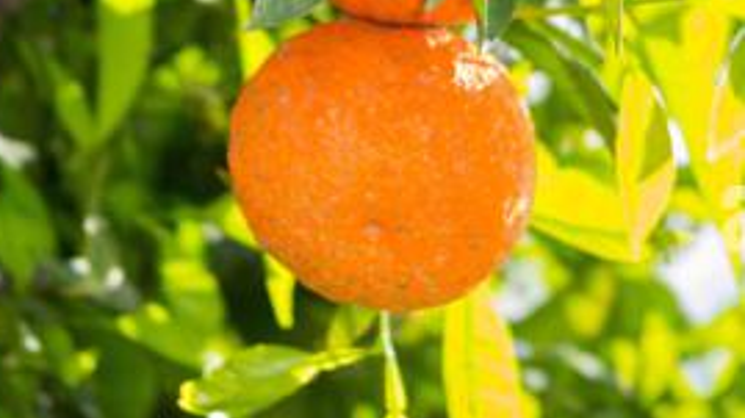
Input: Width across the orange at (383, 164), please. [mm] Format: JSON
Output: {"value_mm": 74}
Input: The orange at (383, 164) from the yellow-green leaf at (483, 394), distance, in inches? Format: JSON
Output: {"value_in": 7.0}
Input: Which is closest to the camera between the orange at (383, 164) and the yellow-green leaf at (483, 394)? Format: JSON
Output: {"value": "orange"}
